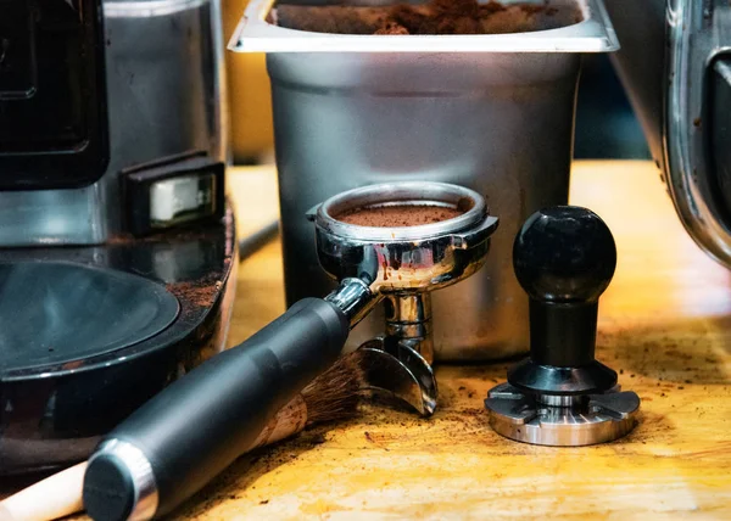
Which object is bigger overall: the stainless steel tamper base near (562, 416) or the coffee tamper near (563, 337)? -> The coffee tamper.
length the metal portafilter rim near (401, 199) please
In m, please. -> 0.072 meters.
